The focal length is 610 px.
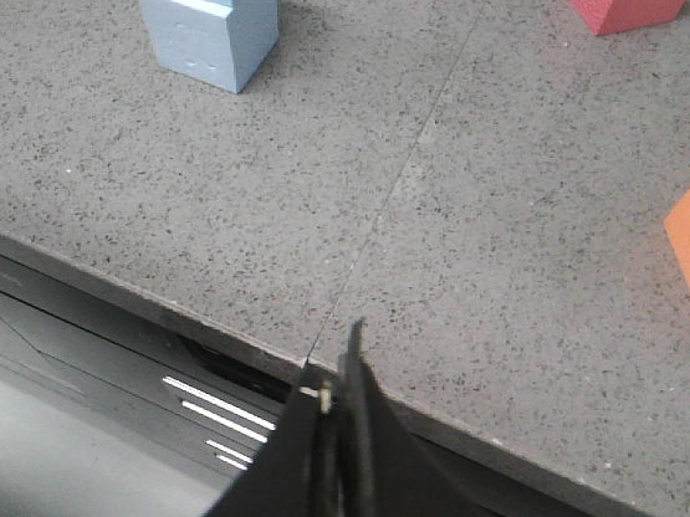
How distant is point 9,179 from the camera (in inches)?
13.71

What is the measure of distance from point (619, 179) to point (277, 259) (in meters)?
0.205

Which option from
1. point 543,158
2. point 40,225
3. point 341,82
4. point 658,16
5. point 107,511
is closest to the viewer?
point 40,225

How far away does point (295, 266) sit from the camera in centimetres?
32.9

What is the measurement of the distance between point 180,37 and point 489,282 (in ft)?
0.761

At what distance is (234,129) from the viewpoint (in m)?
0.375

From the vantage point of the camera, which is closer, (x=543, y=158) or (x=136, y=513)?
(x=543, y=158)

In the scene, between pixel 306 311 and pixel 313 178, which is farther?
pixel 313 178

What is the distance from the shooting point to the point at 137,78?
0.392m

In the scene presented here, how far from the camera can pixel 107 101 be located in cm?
38.2

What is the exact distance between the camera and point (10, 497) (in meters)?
1.066

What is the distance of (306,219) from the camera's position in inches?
13.55

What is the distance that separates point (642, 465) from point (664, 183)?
168mm

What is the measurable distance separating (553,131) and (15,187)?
1.054ft

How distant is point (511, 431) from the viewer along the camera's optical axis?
290 millimetres

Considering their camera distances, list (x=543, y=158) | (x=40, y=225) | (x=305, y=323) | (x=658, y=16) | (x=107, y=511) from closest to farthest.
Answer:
(x=305, y=323), (x=40, y=225), (x=543, y=158), (x=658, y=16), (x=107, y=511)

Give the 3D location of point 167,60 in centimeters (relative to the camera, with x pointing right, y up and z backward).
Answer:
(-11.5, 12.8, -39.0)

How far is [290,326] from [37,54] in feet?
0.853

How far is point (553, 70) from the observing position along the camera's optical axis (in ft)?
1.343

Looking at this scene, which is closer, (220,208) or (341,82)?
(220,208)

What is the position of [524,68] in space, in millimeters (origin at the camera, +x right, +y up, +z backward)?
(118, 125, -409)

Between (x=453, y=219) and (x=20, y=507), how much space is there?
1049 millimetres

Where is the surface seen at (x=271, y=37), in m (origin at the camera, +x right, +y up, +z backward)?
(-0.049, 0.147, -0.405)
